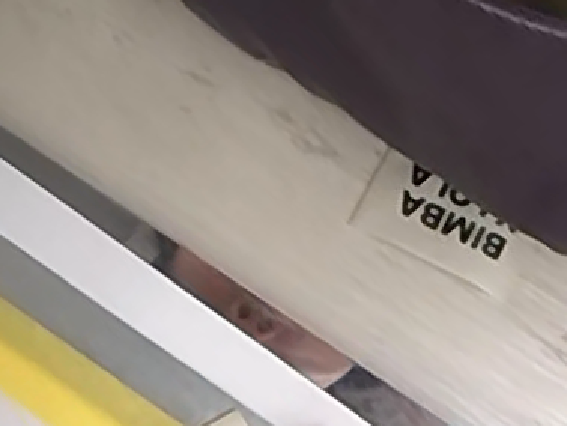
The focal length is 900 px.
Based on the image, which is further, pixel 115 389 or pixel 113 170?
pixel 113 170

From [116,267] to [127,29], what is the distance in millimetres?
94

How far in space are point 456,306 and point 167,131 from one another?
11.6 cm

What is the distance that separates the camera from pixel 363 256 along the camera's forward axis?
317 millimetres

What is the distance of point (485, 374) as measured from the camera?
31.7 cm

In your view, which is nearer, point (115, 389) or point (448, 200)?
point (115, 389)

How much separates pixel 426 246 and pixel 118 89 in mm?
121

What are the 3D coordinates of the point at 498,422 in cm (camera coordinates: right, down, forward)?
(7.0, 7.0, 31.4)

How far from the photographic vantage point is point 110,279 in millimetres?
289

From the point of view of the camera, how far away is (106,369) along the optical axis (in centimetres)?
27.9

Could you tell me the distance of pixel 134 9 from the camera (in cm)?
33.1

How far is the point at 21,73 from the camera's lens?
1.035 ft

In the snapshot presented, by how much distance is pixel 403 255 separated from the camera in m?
0.32

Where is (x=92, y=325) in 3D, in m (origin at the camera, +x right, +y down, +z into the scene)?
(-0.062, 0.036, 0.283)

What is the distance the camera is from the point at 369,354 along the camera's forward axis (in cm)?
31.4

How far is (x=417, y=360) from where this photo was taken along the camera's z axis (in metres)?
0.32

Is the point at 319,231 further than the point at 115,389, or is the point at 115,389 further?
the point at 319,231

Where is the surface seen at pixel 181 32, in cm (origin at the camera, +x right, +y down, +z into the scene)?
(-3.8, -6.6, 33.0)

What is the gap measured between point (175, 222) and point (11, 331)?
70 mm

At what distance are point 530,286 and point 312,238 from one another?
0.07 meters

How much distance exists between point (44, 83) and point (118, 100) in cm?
2.7
